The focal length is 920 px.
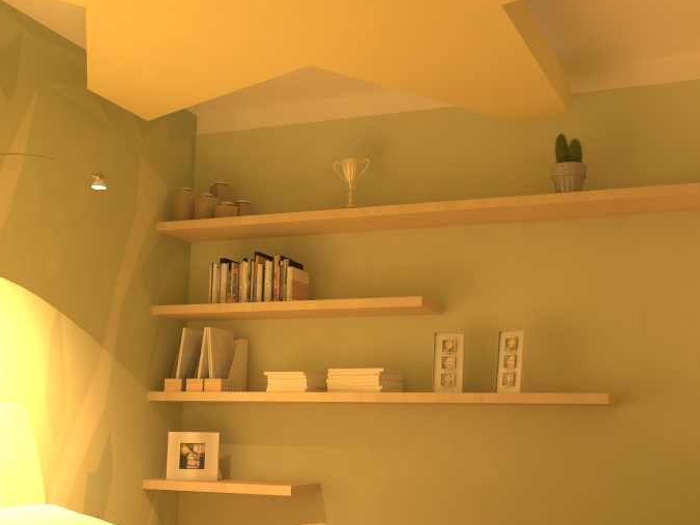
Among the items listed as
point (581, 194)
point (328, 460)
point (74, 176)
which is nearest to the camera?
point (581, 194)

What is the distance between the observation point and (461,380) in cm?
383

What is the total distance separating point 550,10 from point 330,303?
149 centimetres

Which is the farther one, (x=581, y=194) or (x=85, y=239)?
(x=85, y=239)

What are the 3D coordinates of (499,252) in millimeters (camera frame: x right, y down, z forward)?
(661, -45, 4036)

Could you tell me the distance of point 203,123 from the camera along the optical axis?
476cm

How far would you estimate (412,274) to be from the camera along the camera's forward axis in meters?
4.18

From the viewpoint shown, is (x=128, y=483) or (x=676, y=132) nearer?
(x=676, y=132)

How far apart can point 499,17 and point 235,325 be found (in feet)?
7.00

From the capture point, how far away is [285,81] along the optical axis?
427 cm

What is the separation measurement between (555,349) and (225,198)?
175 centimetres

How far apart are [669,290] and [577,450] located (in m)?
0.76

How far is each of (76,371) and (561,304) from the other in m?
2.05

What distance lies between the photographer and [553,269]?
393cm

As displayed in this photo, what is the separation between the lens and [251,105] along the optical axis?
4604 mm

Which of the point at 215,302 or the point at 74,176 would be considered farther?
the point at 215,302

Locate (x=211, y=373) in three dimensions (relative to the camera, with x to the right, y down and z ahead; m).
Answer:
(-0.63, 0.51, 4.20)

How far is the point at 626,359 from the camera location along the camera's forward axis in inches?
147

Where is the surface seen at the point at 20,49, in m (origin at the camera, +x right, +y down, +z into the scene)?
(-1.27, -0.82, 3.63)

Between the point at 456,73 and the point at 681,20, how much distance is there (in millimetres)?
906

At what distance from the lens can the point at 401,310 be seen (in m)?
3.97

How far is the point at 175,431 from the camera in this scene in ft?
14.6

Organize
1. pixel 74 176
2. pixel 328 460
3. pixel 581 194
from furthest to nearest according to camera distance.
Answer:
1. pixel 328 460
2. pixel 74 176
3. pixel 581 194
